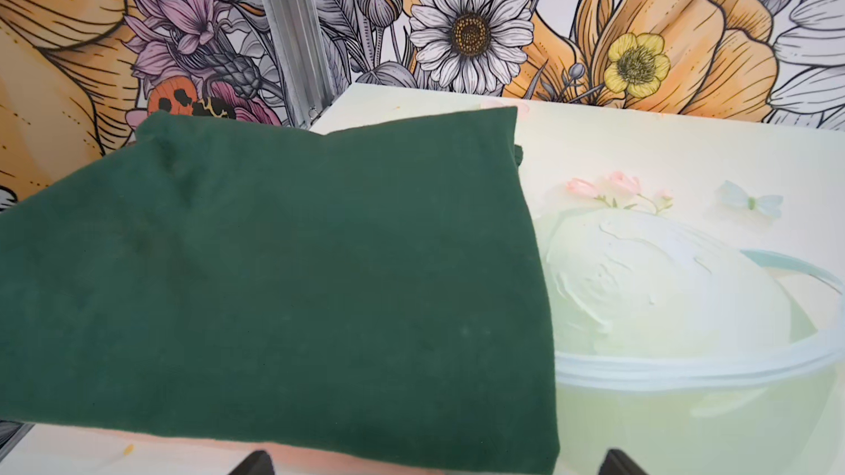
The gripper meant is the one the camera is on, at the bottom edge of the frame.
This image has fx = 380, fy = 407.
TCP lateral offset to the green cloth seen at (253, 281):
0.092 m left
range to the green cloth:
0.185 m
